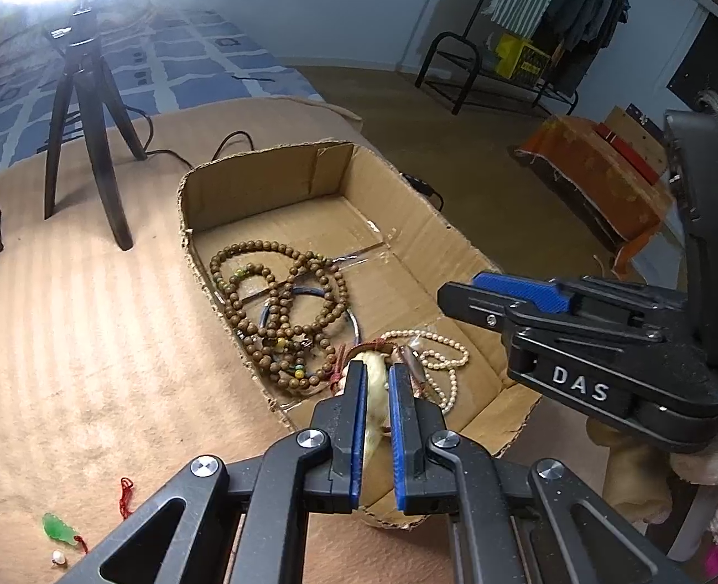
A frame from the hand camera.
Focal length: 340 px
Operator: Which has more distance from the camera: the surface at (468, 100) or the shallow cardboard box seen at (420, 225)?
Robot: The surface at (468, 100), it's more distant.
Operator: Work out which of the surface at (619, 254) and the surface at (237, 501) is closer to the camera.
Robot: The surface at (237, 501).
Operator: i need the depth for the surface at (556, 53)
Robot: Around 156.2cm.
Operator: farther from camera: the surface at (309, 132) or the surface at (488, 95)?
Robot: the surface at (488, 95)
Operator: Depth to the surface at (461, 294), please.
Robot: It's roughly 16.4cm from the lens.
